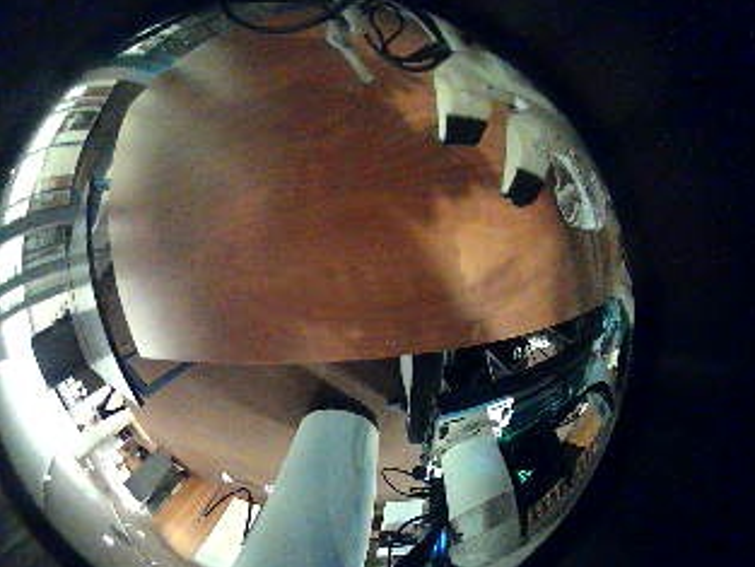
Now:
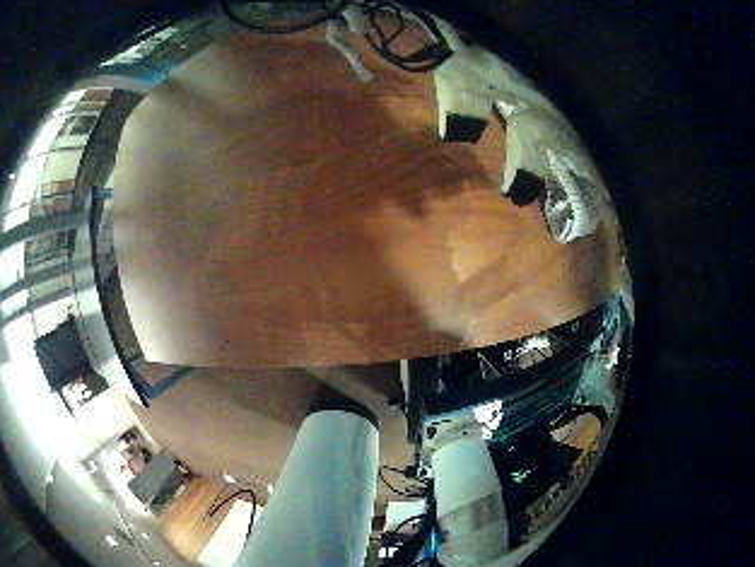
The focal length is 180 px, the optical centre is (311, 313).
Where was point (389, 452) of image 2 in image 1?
[389, 452]
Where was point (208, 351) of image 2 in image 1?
[206, 346]
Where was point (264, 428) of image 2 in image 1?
[261, 426]
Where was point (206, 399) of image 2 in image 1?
[202, 397]
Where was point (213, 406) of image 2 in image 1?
[210, 404]
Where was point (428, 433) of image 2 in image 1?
[440, 432]
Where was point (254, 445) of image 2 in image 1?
[251, 443]
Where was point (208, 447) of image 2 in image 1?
[204, 445]
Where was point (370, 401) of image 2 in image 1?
[369, 401]
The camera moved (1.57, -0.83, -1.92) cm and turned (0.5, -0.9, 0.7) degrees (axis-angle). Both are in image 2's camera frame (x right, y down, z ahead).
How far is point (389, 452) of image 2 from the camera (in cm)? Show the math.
In image 1: (389, 452)
Lens distortion: too large to triangulate
Depth ≈ 112.1 cm
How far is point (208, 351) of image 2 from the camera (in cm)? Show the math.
In image 1: (206, 346)
Lens distortion: too large to triangulate
Depth ≈ 19.8 cm
